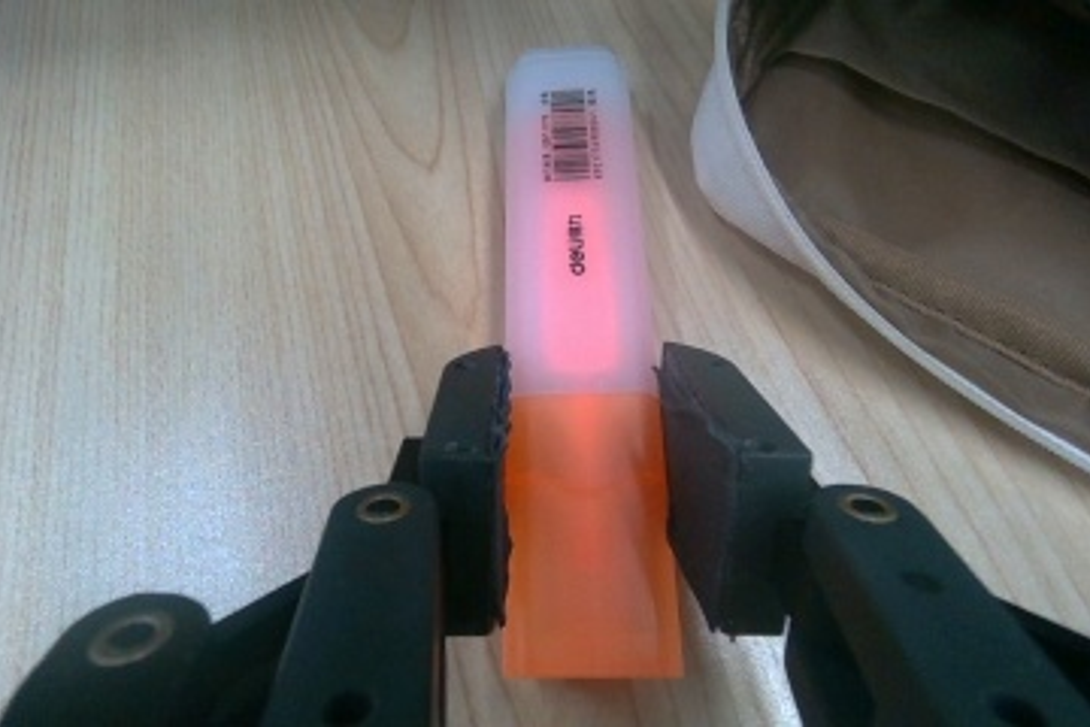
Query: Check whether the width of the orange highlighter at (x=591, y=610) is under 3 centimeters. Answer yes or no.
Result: Yes
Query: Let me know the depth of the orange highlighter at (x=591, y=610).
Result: 7.5 centimeters
